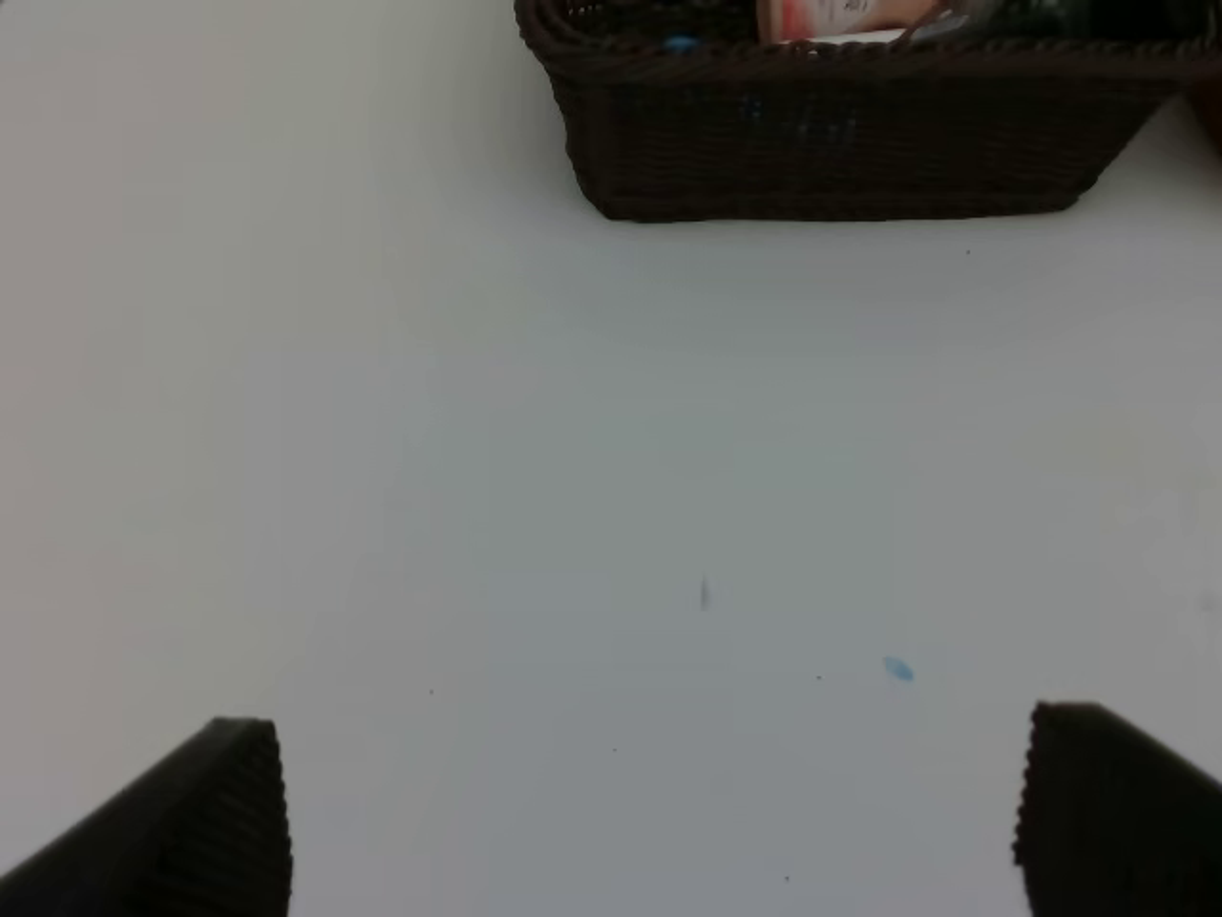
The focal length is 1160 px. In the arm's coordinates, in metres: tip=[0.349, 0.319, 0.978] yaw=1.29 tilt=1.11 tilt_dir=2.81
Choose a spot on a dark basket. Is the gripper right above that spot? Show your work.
Dark basket: at (736, 128)
Going straight down, the gripper lands: below the image
Offset right in the image ≈ 0.064 m
Offset up in the image ≈ 0.363 m
Image right, in the arm's axes = (cos(yaw), sin(yaw)) = (cos(1.29), sin(1.29)) = (0.277, 0.961)
Image up, in the arm's axes = (-sin(yaw), cos(yaw)) = (-0.961, 0.277)
Move = offset right × image right + offset up × image up = 0.064 × (0.277, 0.961) + 0.363 × (-0.961, 0.277) = (-0.331, 0.162) m
Target = tip + move = (0.349, 0.319) + (-0.331, 0.162) = (0.018, 0.481) m
Distance to move = √((-0.331)² + 0.162²) = 0.369 m
Lined up (within 0.02 m)? 0.369 ≥ 0.02, so no
